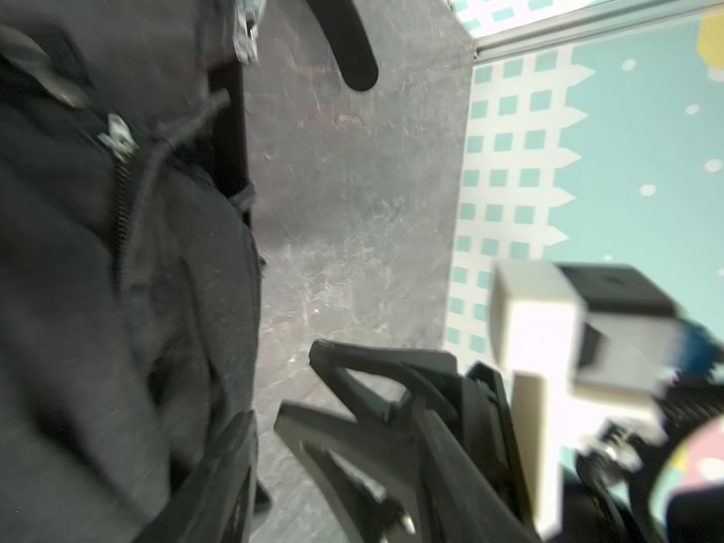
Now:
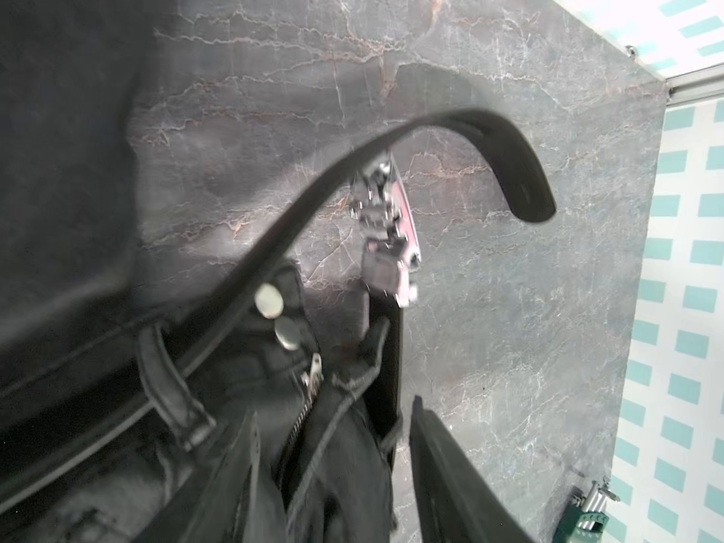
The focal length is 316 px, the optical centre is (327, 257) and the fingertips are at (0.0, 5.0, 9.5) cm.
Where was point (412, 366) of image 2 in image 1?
[276, 252]
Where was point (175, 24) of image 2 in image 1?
out of view
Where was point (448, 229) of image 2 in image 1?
[304, 124]
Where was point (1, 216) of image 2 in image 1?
out of view
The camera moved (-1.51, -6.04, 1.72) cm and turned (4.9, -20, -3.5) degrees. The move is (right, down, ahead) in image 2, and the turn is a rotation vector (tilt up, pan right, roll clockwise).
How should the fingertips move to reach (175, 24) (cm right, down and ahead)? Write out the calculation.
Same point in image 1: out of view, so can't triangulate
Estimated depth ~ 15.1 cm
Right of the camera ~ -7.3 cm
Down from the camera ~ -10.4 cm
From the fingertips = (right, down, depth) - fingertips = (-7.3, -10.4, 15.1) - (0.0, 5.0, 9.5) = (-7.3, -15.4, 5.6) cm
If I closed now, would that point be between the fingertips? no
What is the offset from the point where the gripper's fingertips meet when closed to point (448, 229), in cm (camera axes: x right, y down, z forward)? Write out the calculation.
Same point in image 1: (304, 124)
Lens distortion: small, but non-square pixels can throw off triangulation
Estimated depth ~ 24.8 cm
Right of the camera ~ 9.5 cm
Down from the camera ~ -2.0 cm
From the fingertips = (right, down, depth) - fingertips = (9.5, -2.0, 24.8) - (0.0, 5.0, 9.5) = (9.5, -7.0, 15.3) cm
If I closed now, would that point be between the fingertips? no
